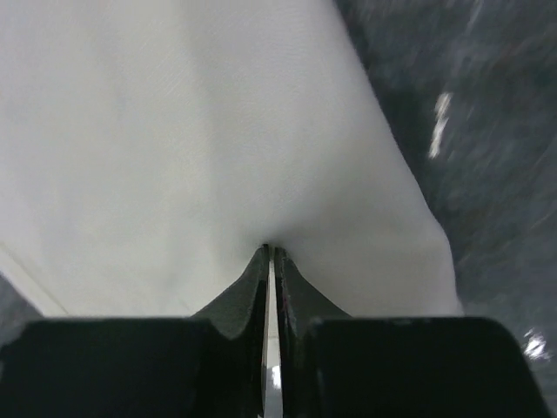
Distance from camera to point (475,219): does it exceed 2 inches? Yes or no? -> yes
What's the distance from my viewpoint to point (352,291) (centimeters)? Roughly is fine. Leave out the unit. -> 15
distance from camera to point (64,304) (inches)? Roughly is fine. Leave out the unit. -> 9
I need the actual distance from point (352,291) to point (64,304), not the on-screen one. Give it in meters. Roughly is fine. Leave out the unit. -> 0.19
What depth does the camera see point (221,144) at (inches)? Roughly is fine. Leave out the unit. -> 5
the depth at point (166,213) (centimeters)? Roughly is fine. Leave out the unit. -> 16
